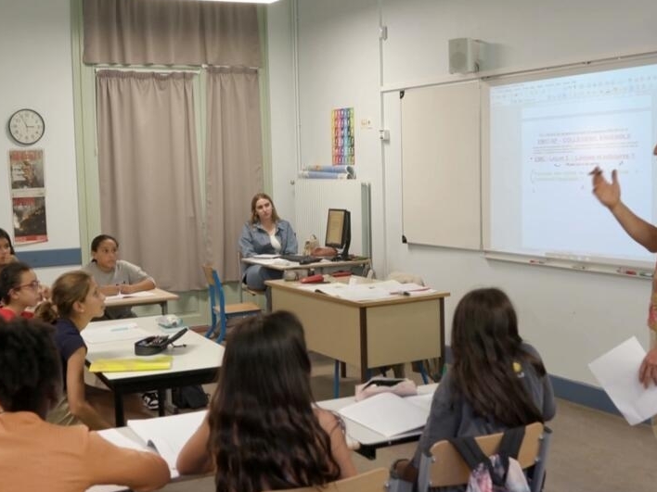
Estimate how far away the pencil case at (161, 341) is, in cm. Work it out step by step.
Opposite edges: (134, 344), (187, 330)
Actual span ~ 24.9 cm
Span in pixels = sqrt((187 - 134)**2 + (344 - 330)**2) = 55 px
Focal length ~ 870 px
Distance from the camera = focal length * actual span / span in pixels = 870 * 24.9 / 55 = 393.9 cm
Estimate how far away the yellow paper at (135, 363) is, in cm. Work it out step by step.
Opposite edges: (88, 366), (171, 362)
Actual span ~ 34.4 cm
Span in pixels = sqrt((171 - 88)**2 + (366 - 362)**2) = 83 px
Distance from the camera = focal length * actual span / span in pixels = 870 * 34.4 / 83 = 360.6 cm
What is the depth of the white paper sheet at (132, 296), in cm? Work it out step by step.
Opposite edges: (104, 298), (154, 293)
Actual span ~ 32.6 cm
Span in pixels = sqrt((154 - 104)**2 + (298 - 293)**2) = 50 px
Distance from the camera = focal length * actual span / span in pixels = 870 * 32.6 / 50 = 567.2 cm
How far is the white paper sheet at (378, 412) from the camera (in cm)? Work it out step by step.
Opposite edges: (338, 410), (428, 412)
Actual span ~ 29.4 cm
Span in pixels = sqrt((428 - 338)**2 + (412 - 410)**2) = 90 px
Distance from the camera = focal length * actual span / span in pixels = 870 * 29.4 / 90 = 284.2 cm
